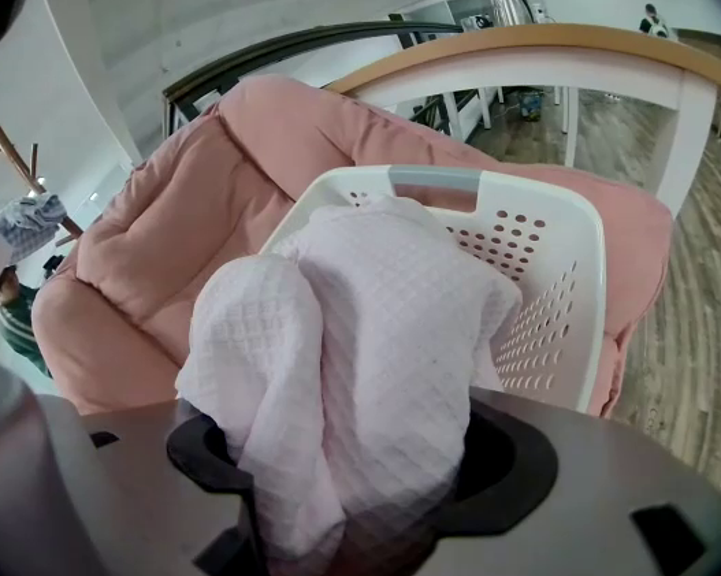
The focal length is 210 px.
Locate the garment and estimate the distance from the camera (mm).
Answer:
[355,338], 68 mm

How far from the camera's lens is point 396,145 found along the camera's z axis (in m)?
0.231

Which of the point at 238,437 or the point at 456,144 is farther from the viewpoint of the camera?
the point at 456,144

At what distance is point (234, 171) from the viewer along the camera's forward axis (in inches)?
11.03

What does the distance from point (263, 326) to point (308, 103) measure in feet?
1.153

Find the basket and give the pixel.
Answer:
(571, 222)

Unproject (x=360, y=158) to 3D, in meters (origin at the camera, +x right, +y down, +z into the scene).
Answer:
(0.001, -0.179, 0.257)

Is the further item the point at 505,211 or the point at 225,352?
the point at 505,211

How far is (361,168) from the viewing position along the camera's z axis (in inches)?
7.28

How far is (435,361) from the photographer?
60 millimetres

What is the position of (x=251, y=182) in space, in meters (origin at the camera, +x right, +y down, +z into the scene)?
(-0.181, -0.174, 0.295)

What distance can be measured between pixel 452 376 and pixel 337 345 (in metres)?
0.039

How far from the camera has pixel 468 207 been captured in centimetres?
15.8

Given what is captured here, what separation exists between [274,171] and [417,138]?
227 mm

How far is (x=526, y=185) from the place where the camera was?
115mm

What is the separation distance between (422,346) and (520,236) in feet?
0.513

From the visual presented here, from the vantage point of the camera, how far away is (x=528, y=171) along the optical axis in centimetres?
16.4

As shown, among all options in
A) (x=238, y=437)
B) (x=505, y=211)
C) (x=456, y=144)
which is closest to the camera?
(x=238, y=437)

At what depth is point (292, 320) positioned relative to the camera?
0.063 metres
